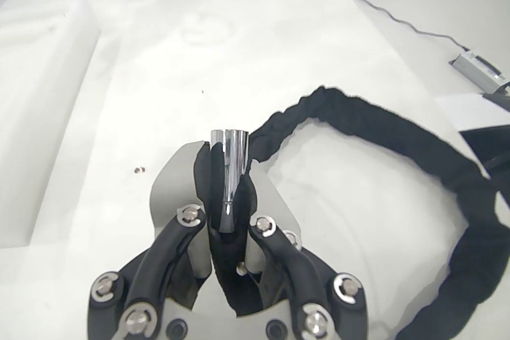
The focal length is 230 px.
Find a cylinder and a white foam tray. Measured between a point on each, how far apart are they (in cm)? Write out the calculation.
Cylinder: at (229, 143), depth ≈ 11.0 cm
White foam tray: at (8, 74), depth ≈ 23.0 cm
Difference across the image ≈ 24.9 cm
Depth difference = 23.0 - 11.0 = 12.0 cm
Straight-line distance = √(difference across the image² + depth difference²) = √(24.9² + 12.0²) = 27.6 cm
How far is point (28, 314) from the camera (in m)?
0.14
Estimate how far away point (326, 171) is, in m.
0.19
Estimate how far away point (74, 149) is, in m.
0.21
